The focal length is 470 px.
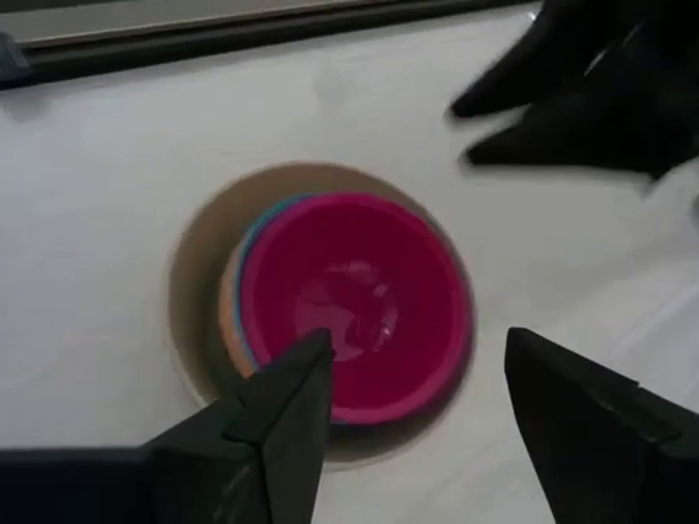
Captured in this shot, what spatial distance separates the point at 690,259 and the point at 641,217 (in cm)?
6.9

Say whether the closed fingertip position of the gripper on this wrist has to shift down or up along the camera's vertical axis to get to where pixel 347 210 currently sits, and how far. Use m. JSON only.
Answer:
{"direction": "up", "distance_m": 0.049}

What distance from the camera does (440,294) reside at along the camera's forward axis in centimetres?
26.6

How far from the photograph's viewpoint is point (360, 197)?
269 millimetres

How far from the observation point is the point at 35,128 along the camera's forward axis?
322 millimetres

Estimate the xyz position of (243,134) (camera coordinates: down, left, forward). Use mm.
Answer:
(-97, 79, 365)

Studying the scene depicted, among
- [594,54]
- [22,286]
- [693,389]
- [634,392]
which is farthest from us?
[693,389]

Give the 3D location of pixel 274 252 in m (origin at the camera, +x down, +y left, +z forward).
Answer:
(-0.005, 0.038, 0.248)

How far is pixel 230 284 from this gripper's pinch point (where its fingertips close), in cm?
15.1

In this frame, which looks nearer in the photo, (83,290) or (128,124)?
(83,290)

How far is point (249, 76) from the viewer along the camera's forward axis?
0.39 meters

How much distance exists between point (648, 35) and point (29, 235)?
33.9cm

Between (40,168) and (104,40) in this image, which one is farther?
(104,40)

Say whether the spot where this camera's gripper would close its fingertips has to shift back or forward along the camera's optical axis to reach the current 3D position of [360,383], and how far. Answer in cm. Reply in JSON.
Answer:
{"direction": "forward", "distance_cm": 14.0}

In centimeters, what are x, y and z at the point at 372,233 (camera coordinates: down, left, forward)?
(-1.6, -1.3, 27.2)

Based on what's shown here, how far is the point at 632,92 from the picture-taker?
16.3cm

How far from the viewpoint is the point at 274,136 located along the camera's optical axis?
0.37m

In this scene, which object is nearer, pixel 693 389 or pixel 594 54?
pixel 594 54

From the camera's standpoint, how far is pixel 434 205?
39.1 centimetres

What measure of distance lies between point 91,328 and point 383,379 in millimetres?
174

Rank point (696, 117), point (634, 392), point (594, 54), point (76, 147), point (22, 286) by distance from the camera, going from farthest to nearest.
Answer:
1. point (76, 147)
2. point (22, 286)
3. point (594, 54)
4. point (696, 117)
5. point (634, 392)

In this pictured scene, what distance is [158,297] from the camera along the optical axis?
0.30m

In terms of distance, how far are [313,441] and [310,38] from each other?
412mm

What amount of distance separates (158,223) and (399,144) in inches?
8.06

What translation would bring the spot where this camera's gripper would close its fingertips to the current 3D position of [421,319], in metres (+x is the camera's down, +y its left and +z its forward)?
(0.012, -0.023, 0.157)

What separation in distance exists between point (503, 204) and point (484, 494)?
0.24 meters

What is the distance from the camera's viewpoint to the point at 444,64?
0.47m
